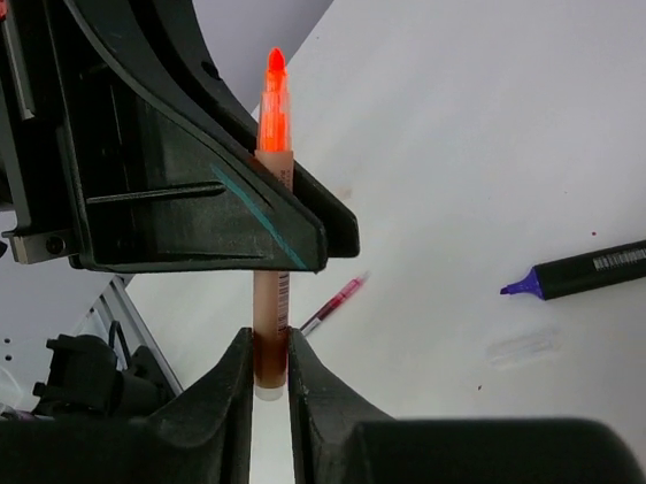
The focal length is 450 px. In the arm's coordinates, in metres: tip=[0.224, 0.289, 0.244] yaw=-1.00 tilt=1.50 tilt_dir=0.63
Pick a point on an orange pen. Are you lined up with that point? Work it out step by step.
Orange pen: pixel (274, 152)
Spot straight below the gripper: (488, 466)
Gap right in the picture ≈ 0.035 m (measured in the arm's xy plane; from this camera angle, the point appears left of the landing spot)
Gap up in the picture ≈ 0.027 m
Picture right, in the arm's axes = (cos(yaw), sin(yaw)) = (cos(-1.00), sin(-1.00)) = (0.540, -0.841)
Picture up, in the arm's axes = (-sin(yaw), cos(yaw)) = (0.841, 0.540)
Move = gap right · picture right + gap up · picture up = 0.035 · (0.540, -0.841) + 0.027 · (0.841, 0.540) = (0.042, -0.015) m
New position = tip + move = (0.224, 0.289) + (0.042, -0.015) = (0.266, 0.274) m
Distance to move = √(0.042² + (-0.015)²) = 0.045 m
Lined up (within 0.02 m)? 0.045 ≥ 0.02, so no
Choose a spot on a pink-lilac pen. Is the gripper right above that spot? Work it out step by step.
Pink-lilac pen: pixel (353, 286)
Spot straight below the gripper: (488, 466)
Gap right in the picture ≈ -0.079 m
Gap up in the picture ≈ 0.177 m
Picture right, in the arm's axes = (cos(yaw), sin(yaw)) = (cos(-1.00), sin(-1.00)) = (0.540, -0.841)
Picture up, in the arm's axes = (-sin(yaw), cos(yaw)) = (0.841, 0.540)
Move = gap right · picture right + gap up · picture up = -0.079 · (0.540, -0.841) + 0.177 · (0.841, 0.540) = (0.106, 0.162) m
New position = tip + move = (0.224, 0.289) + (0.106, 0.162) = (0.330, 0.451) m
Distance to move = √(0.106² + 0.162²) = 0.194 m
Lined up (within 0.02 m)? 0.194 ≥ 0.02, so no
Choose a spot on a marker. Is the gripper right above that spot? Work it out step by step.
Marker: pixel (606, 267)
Spot straight below the gripper: (488, 466)
Gap right in the picture ≈ 0.110 m
Gap up in the picture ≈ 0.105 m
Picture right, in the arm's axes = (cos(yaw), sin(yaw)) = (cos(-1.00), sin(-1.00)) = (0.540, -0.841)
Picture up, in the arm's axes = (-sin(yaw), cos(yaw)) = (0.841, 0.540)
Move = gap right · picture right + gap up · picture up = 0.110 · (0.540, -0.841) + 0.105 · (0.841, 0.540) = (0.148, -0.036) m
New position = tip + move = (0.224, 0.289) + (0.148, -0.036) = (0.372, 0.253) m
Distance to move = √(0.148² + (-0.036)²) = 0.152 m
Lined up (within 0.02 m)? 0.152 ≥ 0.02, so no
